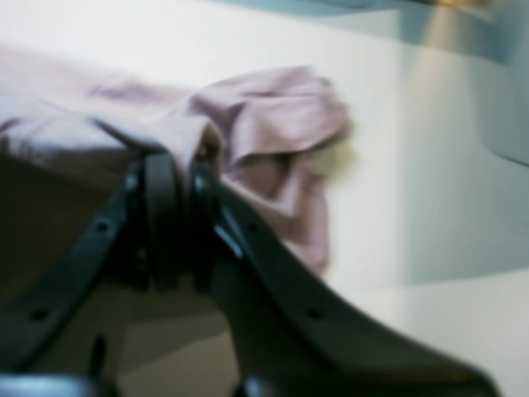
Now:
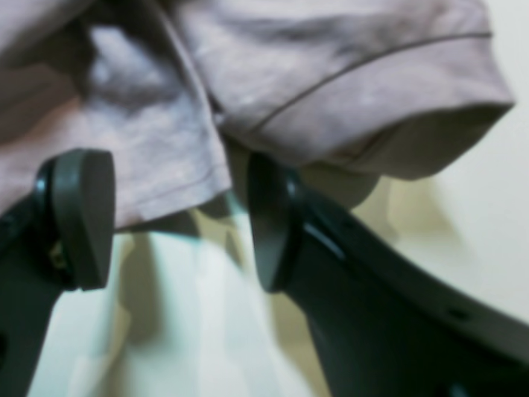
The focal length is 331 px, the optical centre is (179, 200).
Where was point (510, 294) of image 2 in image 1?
[351, 279]
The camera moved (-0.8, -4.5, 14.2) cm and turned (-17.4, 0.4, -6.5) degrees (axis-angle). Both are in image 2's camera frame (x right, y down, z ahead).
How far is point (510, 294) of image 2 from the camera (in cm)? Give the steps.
In image 1: (351, 279)
Lens distortion: too large to triangulate
Depth ≈ 14.4 cm
